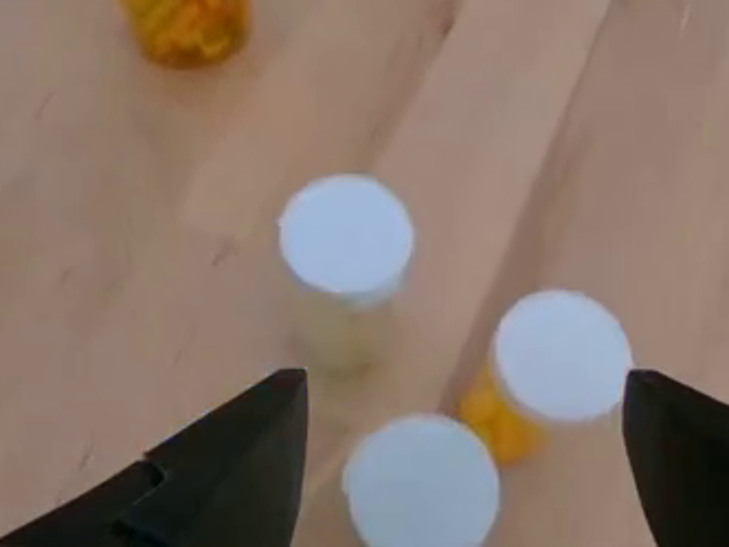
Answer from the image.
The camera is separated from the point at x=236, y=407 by 3.5 in.
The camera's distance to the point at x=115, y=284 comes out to 7.9 in.
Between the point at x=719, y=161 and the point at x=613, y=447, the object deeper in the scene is the point at x=719, y=161.
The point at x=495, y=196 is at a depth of 8.4 in.
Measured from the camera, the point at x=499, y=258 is 8.1 in away.
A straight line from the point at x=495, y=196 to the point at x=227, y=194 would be 3.2 in long.
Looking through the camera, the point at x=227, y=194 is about 8.3 in away.
